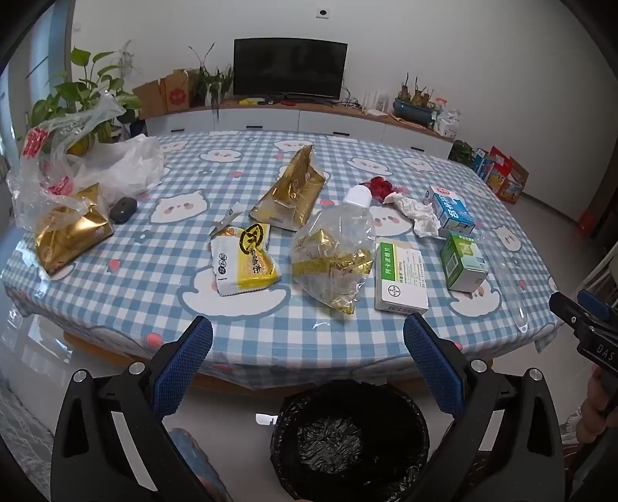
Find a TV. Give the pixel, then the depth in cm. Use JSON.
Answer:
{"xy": [289, 67], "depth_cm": 119.6}

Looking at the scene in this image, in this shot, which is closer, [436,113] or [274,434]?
[274,434]

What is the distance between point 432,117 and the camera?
1.361 m

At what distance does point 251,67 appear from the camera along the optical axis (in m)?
1.176

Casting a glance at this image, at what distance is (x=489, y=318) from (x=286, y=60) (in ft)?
5.435

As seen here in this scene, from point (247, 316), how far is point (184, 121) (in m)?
1.638

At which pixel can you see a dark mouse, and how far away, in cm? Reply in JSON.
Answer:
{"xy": [123, 209], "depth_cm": 30.7}

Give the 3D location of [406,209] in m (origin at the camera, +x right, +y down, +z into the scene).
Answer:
(0.169, -0.074, 0.375)

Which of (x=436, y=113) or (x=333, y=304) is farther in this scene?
(x=436, y=113)

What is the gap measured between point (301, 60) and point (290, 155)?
3.961ft

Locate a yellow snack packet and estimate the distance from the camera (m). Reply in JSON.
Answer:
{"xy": [245, 260], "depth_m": 0.275}

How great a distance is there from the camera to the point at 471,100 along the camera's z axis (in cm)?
130.6

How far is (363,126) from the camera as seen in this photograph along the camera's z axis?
138.0cm

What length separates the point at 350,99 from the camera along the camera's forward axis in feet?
4.681

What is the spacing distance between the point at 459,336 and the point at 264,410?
52.8cm

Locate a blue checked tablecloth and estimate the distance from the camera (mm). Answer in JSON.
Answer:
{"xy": [270, 340], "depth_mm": 226}

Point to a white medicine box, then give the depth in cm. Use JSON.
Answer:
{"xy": [401, 276], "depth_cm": 27.0}

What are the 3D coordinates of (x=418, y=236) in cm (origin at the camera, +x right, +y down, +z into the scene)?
(18.1, -2.8, 35.8)

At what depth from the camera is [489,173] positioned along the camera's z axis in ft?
5.462

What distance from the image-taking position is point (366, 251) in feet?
0.857

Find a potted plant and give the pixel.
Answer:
(83,96)

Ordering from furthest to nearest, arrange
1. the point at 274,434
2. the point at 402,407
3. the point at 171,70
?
the point at 171,70 > the point at 402,407 > the point at 274,434

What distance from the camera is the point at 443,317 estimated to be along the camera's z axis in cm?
26.0
